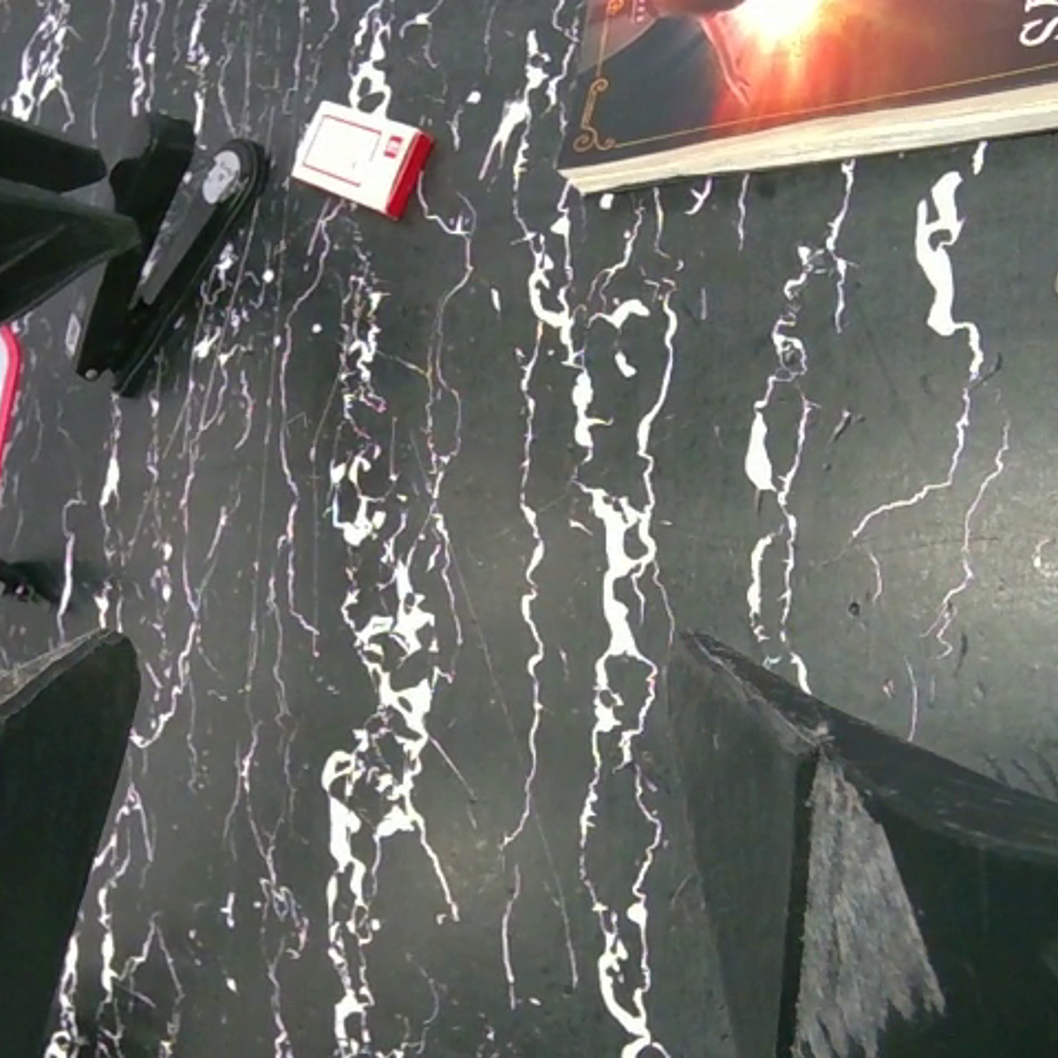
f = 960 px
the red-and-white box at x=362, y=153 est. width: 1.5 in
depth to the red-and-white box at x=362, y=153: 17.3 in
